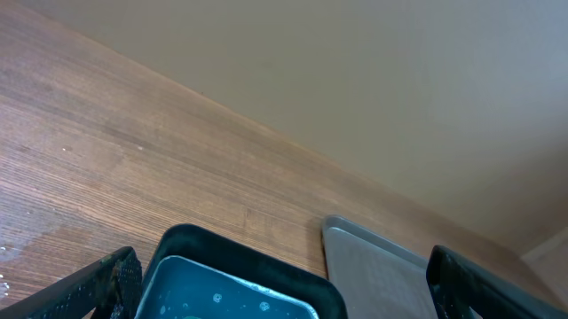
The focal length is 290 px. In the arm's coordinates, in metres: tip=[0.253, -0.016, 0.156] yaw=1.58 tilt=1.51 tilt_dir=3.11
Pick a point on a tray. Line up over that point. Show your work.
Tray: at (375, 269)
Going straight down, the gripper lands: below the picture
Offset right in the picture ≈ 0.259 m
Offset up in the picture ≈ 0.222 m
Picture right, in the arm's axes = (cos(yaw), sin(yaw)) = (cos(1.58), sin(1.58)) = (-0.009, 1.000)
Picture up, in the arm's axes = (-sin(yaw), cos(yaw)) = (-1.000, -0.009)
Move = offset right × picture right + offset up × picture up = 0.259 × (-0.009, 1.000) + 0.222 × (-1.000, -0.009) = (-0.224, 0.257) m
Goal = tip + move = (0.253, -0.016) + (-0.224, 0.257) = (0.029, 0.241) m
Distance to move = √((-0.224)² + 0.257²) = 0.341 m
Lined up to begin with (within 0.02 m)? 0.341 ≥ 0.02, so no
